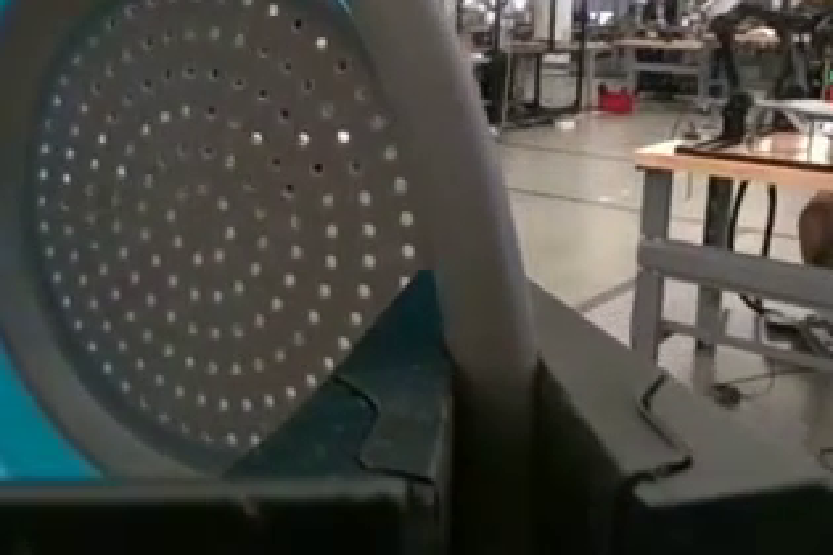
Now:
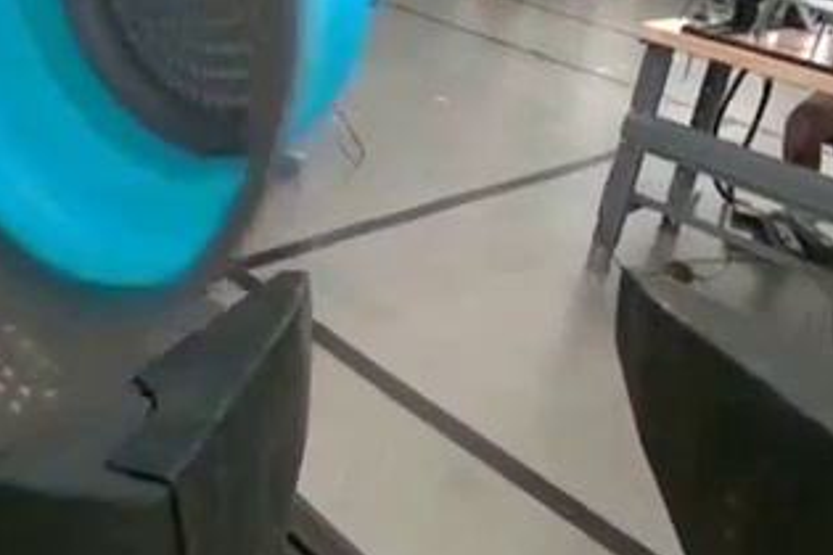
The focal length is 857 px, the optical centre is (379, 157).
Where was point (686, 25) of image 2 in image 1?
[678, 145]
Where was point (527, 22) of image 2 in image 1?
[523, 163]
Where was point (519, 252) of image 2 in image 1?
hidden
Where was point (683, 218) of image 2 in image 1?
[716, 338]
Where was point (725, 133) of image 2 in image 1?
[741, 245]
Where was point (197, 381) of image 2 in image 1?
on the gripper
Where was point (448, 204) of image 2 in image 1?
hidden
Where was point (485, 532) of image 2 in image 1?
out of view
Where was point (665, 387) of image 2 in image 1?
on the gripper
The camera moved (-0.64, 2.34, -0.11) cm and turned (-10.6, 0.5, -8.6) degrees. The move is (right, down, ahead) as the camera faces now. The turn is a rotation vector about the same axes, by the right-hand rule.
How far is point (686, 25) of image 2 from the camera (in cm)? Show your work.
In image 1: (678, 145)
Lens distortion: small
Without the rotation = (678, 145) rotated by (10.6, -0.5, 8.6) degrees = (684, 30)
Shift in y = 30 - 25 = 5 px, too small to triangulate
Depth by eye ~ 263.3 cm
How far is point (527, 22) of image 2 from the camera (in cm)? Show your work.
In image 1: (523, 163)
Lens distortion: small
Without the rotation = (523, 163) rotated by (10.6, -0.5, 8.6) degrees = (527, 25)
Shift in y = 25 - 22 = 3 px, too small to triangulate
Depth by eye ~ 588.6 cm
